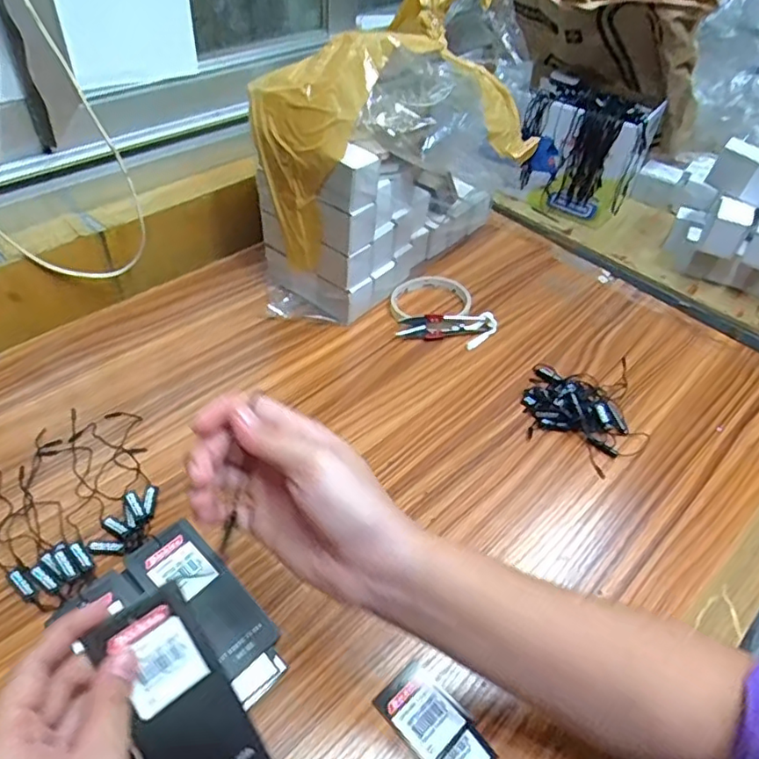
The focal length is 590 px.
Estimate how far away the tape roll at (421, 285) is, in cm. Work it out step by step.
Opposite edges: (389, 300), (470, 293)
Actual size ≈ 8.8 cm
Size in the image = √((470 − 389)² + (300 − 293)²) = 81 px
Depth = focal length × actual size / size in the image = 590 × 8.8 / 81 = 64.1 cm
